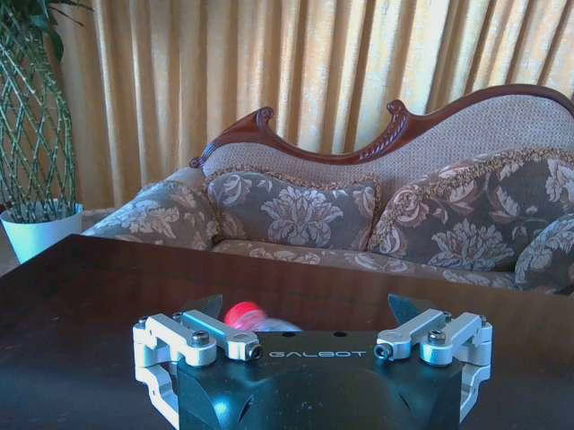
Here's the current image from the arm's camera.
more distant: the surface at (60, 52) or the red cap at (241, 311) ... The surface at (60, 52)
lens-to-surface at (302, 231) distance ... 1.4 m
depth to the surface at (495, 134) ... 1.4 m
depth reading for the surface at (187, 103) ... 2.1 m
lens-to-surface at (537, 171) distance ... 1.3 m
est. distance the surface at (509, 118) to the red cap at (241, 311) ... 1.5 m
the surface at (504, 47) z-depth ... 1.9 m
